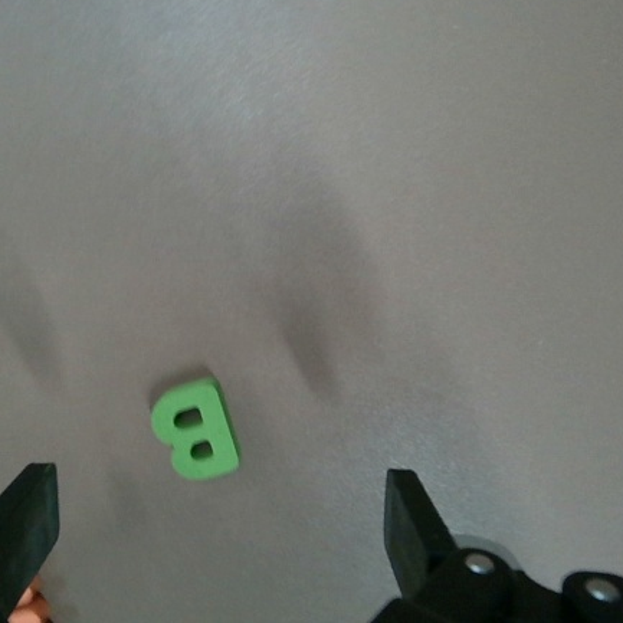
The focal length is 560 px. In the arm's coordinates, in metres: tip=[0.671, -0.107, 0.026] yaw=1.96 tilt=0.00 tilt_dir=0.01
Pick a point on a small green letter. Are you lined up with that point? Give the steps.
Small green letter: pixel (190, 422)
Spot straight below the gripper: (227, 461)
Gap right in the image ≈ -0.012 m
Gap up in the image ≈ 0.013 m
Image right, in the arm's axes = (cos(yaw), sin(yaw)) = (cos(1.96), sin(1.96)) = (-0.379, 0.925)
Image up, in the arm's axes = (-sin(yaw), cos(yaw)) = (-0.925, -0.379)
Move = gap right × image right + gap up × image up = -0.012 × (-0.379, 0.925) + 0.013 × (-0.925, -0.379) = (-0.007, -0.016) m
New position = tip + move = (0.671, -0.107) + (-0.007, -0.016) = (0.664, -0.123) m
Distance to move = √((-0.007)² + (-0.016)²) = 0.017 m
Lined up (within 0.02 m)? 0.017 < 0.02, so yes
